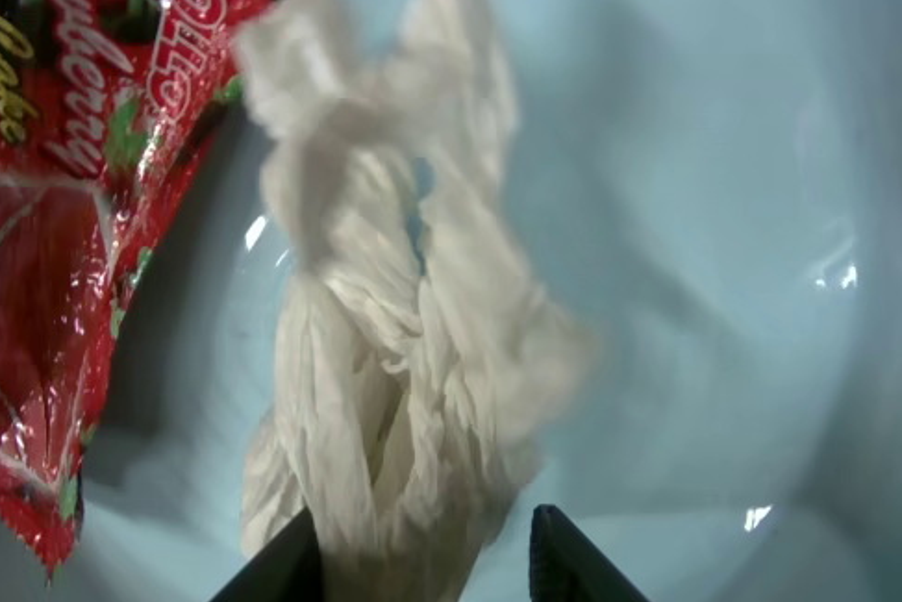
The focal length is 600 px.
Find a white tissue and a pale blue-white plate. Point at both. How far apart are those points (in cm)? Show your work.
White tissue: pixel (430, 352), depth ≈ 9.0 cm
Pale blue-white plate: pixel (767, 191), depth ≈ 8.3 cm
Difference in the image plane ≈ 5.2 cm
Depth difference = 9.0 − 8.3 = 0.7 cm
Straight-line distance = √(difference in the image plane² + depth difference²) = √(5.2² + 0.7²) = 5.2 cm
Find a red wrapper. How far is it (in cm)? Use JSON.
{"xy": [80, 82], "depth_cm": 8.5}
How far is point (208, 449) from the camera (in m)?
0.117
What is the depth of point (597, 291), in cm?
9.4
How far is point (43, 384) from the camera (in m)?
0.101
